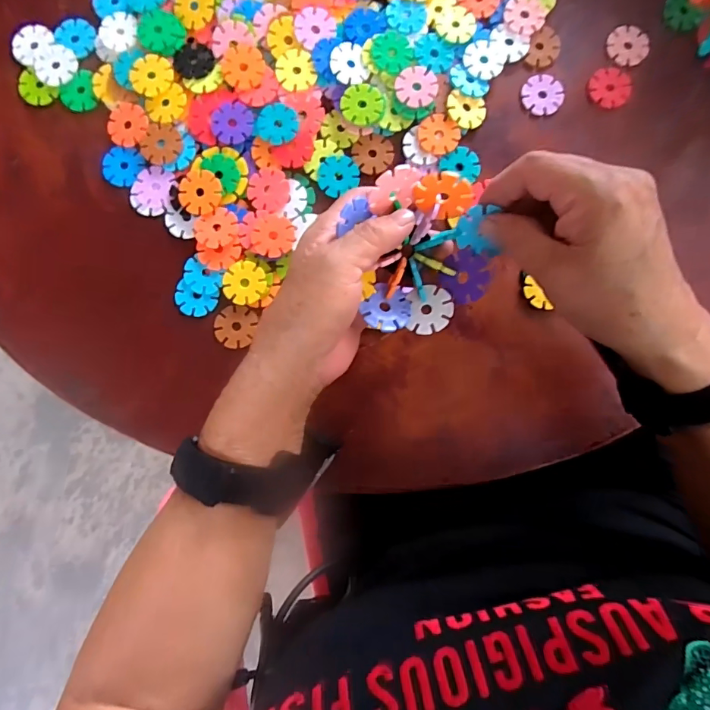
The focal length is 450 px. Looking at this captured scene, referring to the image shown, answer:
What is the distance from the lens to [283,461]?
10.10 inches

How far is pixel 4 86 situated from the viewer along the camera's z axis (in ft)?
1.142

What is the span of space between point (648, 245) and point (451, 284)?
102 millimetres

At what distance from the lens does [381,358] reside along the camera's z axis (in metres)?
0.338

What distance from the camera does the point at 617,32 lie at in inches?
13.87

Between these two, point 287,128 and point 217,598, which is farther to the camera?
point 287,128

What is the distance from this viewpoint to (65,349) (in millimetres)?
330

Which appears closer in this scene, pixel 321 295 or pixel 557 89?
pixel 321 295

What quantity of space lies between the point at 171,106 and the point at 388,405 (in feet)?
0.916

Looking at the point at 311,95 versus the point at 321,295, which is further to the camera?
the point at 311,95

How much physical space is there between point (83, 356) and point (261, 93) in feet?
0.777

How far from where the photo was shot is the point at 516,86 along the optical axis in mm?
349

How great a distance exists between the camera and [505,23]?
348 millimetres

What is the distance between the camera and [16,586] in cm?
83.0

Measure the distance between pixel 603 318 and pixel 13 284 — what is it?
0.394m

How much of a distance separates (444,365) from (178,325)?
201mm

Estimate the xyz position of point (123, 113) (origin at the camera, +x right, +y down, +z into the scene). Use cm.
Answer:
(-17.6, -18.4, 34.2)

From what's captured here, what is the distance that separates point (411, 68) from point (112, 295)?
28.3cm

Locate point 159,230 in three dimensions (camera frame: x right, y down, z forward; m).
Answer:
(-0.148, -0.094, 0.340)

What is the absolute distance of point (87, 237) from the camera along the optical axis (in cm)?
33.8

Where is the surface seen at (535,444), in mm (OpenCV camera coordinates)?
(134, 66, 335)
